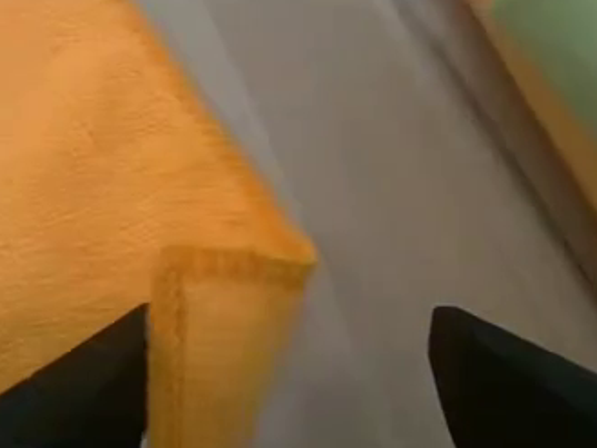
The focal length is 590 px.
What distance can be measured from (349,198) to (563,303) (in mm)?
59

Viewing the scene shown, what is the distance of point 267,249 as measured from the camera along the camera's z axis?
0.129m

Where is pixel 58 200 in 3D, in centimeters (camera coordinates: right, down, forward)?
(-5.1, -0.5, 12.1)

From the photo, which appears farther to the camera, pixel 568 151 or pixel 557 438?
pixel 568 151

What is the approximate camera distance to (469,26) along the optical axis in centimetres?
18.0

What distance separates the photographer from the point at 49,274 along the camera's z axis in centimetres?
11.5

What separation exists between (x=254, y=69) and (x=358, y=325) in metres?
0.068

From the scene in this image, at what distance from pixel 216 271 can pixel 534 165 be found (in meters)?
0.092

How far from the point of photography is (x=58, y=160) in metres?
0.124

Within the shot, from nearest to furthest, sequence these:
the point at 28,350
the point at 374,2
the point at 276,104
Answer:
the point at 28,350
the point at 276,104
the point at 374,2

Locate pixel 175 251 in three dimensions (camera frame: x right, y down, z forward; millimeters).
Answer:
(-26, 6, 123)

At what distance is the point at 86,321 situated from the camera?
113mm

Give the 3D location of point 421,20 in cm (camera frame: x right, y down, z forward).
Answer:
(3.5, -5.9, 17.6)

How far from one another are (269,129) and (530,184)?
7.2cm

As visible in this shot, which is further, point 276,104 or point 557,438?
point 276,104

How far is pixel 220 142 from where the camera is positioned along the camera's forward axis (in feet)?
0.447

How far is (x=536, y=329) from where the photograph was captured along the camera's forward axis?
5.67 inches

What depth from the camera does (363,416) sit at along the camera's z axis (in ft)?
0.399

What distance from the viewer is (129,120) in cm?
13.2

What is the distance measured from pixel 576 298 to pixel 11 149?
13.8cm

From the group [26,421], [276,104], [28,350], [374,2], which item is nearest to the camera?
[26,421]

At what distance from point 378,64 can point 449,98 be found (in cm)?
2.2

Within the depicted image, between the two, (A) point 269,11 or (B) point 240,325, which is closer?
(B) point 240,325
